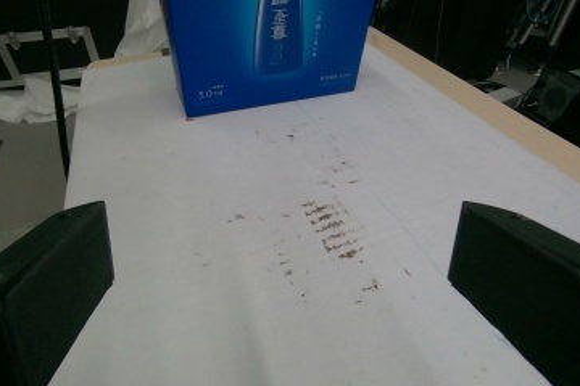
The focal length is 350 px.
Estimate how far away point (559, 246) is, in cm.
6.9
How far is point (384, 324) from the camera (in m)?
0.250
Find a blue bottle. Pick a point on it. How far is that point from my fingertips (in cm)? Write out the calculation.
Where the fingertips would meet: at (275, 212), depth ~ 11.2 cm
Blue bottle: at (277, 57), depth ~ 43.8 cm
Ahead = object depth - fingertip depth = 43.8 - 11.2 = 32.6 cm
Right of the fingertips ~ 2.9 cm
Down from the fingertips ~ -17.6 cm
Straight-line distance = sqrt(ahead**2 + right**2 + down**2) = sqrt(32.6**2 + 2.9**2 + (-17.6)**2) = 37.2 cm
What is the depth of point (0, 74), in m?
1.776
